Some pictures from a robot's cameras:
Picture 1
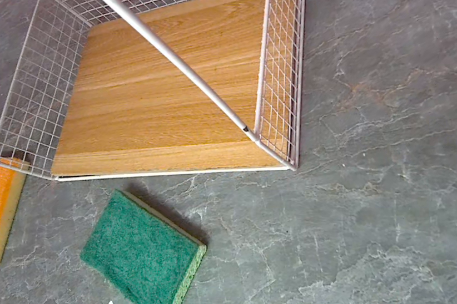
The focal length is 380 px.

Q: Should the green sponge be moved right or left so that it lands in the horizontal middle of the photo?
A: Right
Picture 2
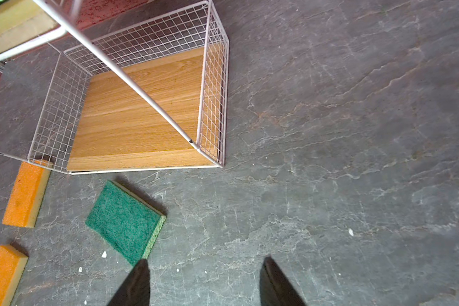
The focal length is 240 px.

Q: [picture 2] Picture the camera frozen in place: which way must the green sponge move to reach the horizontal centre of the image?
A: Right
